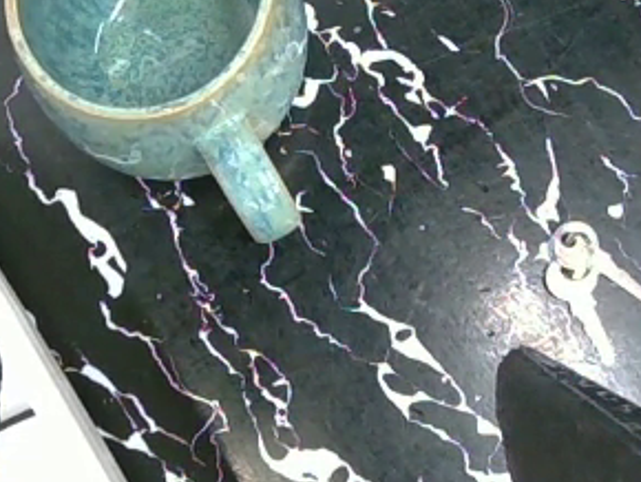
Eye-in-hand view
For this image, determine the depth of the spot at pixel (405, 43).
36.4 cm.
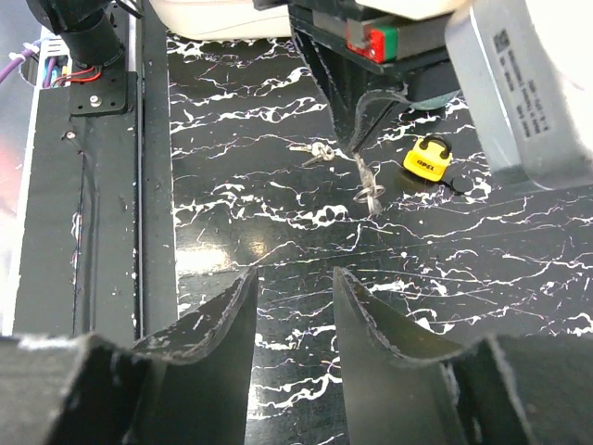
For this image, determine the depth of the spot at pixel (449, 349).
7.0 cm.
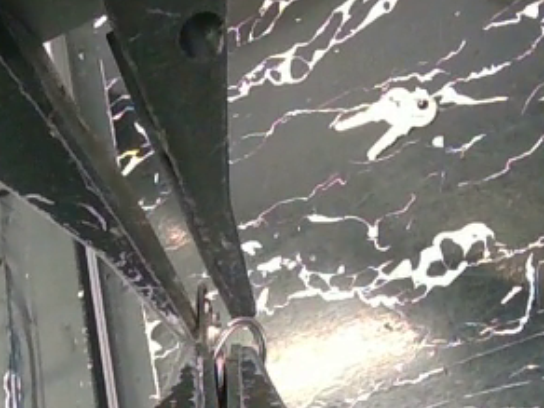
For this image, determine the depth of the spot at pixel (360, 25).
44.1 cm.
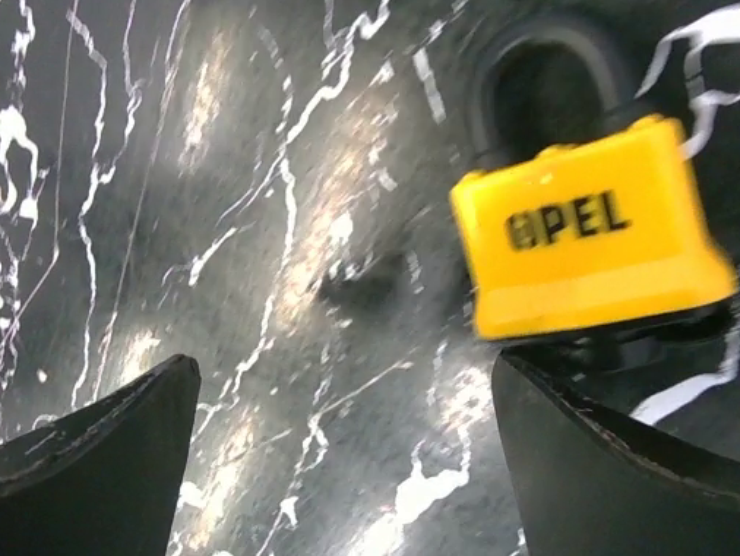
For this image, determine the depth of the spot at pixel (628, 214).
10.6 cm.
